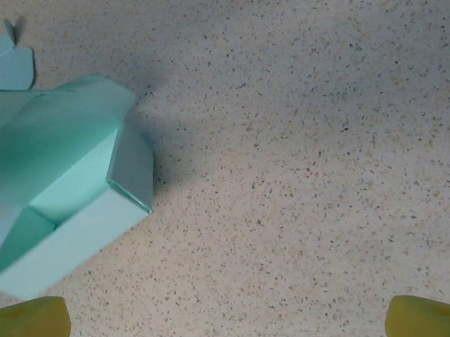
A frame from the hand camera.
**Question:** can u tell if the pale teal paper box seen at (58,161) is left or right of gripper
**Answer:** left

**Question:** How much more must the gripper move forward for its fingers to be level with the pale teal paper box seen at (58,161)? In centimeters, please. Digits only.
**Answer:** 21.5

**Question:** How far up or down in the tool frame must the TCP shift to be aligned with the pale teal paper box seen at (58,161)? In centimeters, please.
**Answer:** down by 3.4

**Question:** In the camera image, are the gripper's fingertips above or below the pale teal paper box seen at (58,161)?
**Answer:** below

